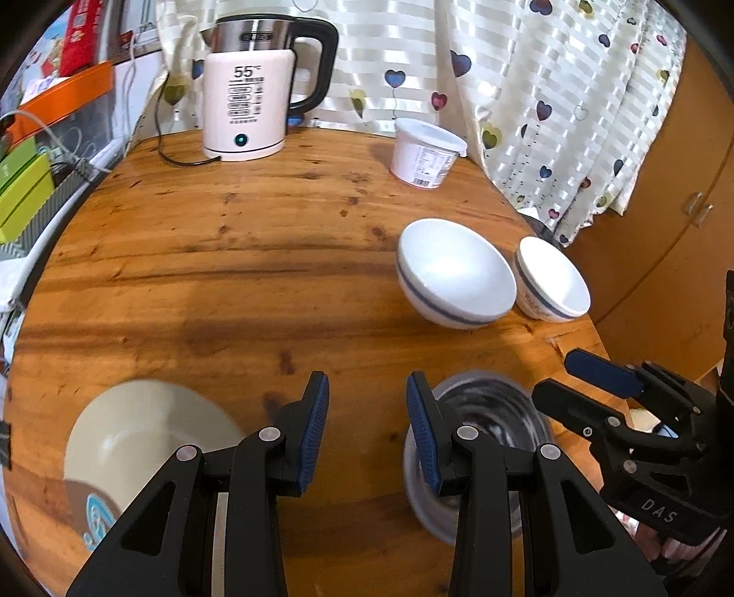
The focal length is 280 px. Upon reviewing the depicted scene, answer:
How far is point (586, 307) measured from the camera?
0.24m

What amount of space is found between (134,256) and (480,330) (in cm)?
37.1

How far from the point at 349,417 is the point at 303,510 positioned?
76 millimetres

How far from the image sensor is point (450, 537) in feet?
0.39

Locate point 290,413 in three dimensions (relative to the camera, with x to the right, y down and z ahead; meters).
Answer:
(-0.026, 0.037, 0.091)

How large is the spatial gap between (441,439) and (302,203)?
0.31m

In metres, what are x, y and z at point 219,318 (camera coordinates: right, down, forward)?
(-0.119, 0.009, 0.210)

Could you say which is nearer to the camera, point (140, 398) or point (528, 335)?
point (140, 398)

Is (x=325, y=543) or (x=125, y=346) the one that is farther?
(x=125, y=346)

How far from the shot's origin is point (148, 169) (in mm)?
312

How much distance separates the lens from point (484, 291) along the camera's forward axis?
24.7cm

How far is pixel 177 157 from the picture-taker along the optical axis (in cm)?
34.2

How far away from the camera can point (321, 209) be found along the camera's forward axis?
0.32m

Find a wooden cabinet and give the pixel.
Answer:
[665,207]

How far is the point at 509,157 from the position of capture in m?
0.61

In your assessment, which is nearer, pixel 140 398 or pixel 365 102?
pixel 140 398

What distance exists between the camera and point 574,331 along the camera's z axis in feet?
1.01

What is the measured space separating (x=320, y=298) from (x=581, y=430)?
21.7cm
